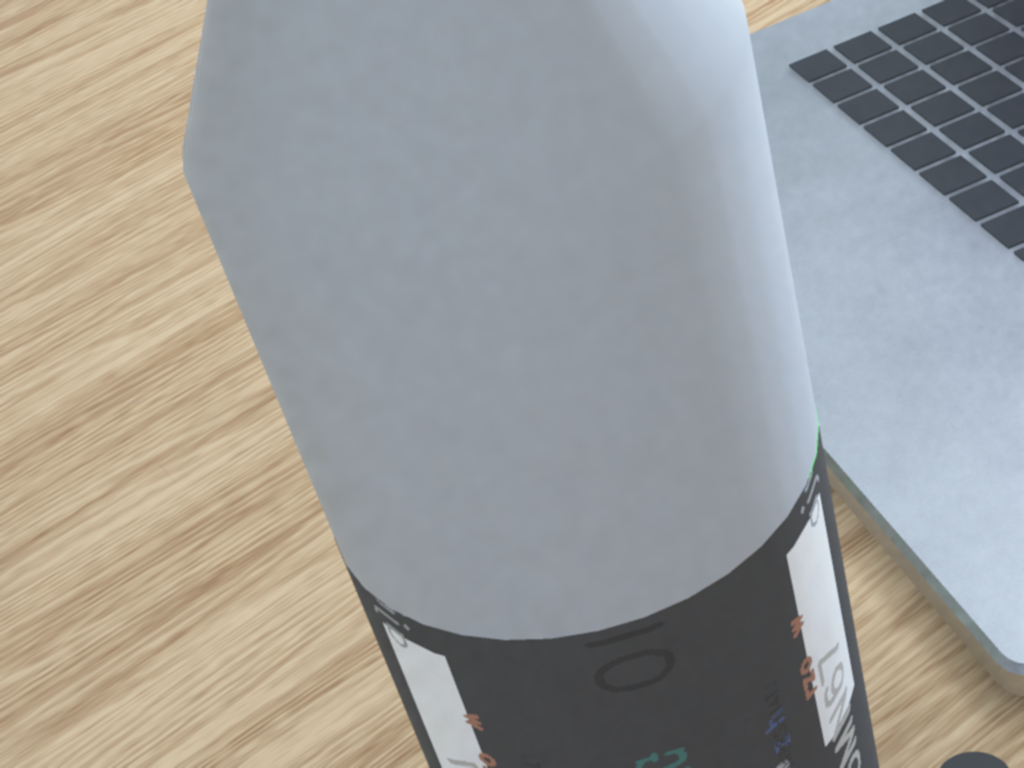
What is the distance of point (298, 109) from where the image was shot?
0.245 m

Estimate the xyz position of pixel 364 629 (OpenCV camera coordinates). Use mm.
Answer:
(-43, 71, 525)

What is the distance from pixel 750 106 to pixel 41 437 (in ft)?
1.401

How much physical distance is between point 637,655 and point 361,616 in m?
0.247

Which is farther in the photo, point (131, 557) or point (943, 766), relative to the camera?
point (131, 557)

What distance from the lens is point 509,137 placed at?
0.785ft

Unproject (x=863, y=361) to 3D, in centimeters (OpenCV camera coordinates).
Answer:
(10.5, -0.7, 54.6)

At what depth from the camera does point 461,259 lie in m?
0.244

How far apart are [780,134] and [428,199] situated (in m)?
0.430

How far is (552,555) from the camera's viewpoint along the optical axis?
27.8 cm

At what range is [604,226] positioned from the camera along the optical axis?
0.246 metres

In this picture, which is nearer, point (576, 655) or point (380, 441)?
point (380, 441)

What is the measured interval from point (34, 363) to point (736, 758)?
427 mm

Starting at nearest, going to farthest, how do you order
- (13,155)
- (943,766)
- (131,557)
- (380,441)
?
(380,441), (943,766), (131,557), (13,155)

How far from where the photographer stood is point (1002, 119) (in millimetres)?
625

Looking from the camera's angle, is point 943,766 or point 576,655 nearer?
point 576,655

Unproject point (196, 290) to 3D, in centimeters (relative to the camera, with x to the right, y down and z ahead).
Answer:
(-11.9, -3.5, 68.7)

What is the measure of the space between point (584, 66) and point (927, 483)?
0.287 m

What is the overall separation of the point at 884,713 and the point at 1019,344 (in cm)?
13.4

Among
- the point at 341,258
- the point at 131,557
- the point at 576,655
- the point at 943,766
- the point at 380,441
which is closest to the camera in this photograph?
the point at 341,258

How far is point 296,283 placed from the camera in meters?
0.255

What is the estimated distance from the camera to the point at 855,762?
13.60 inches

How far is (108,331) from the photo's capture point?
0.680 meters
